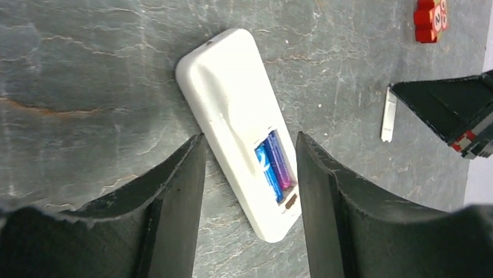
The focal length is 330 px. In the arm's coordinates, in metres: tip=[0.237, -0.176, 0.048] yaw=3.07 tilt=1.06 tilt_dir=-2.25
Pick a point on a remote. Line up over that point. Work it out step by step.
Remote: at (225, 90)
Going straight down, the gripper lands at: (221, 138)
Offset right in the image ≈ 0.002 m
Offset up in the image ≈ 0.024 m
Image right, in the arm's axes = (cos(yaw), sin(yaw)) = (cos(3.07), sin(3.07)) = (-0.997, 0.072)
Image up, in the arm's axes = (-sin(yaw), cos(yaw)) = (-0.072, -0.997)
Move = offset right * image right + offset up * image up = 0.002 * (-0.997, 0.072) + 0.024 * (-0.072, -0.997) = (-0.004, -0.024) m
New position = tip + move = (0.237, -0.176) + (-0.004, -0.024) = (0.233, -0.200) m
Distance to move = sqrt((-0.004)^2 + (-0.024)^2) = 0.024 m
Lined up before moving (within 0.02 m)? 0.024 >= 0.02, so no
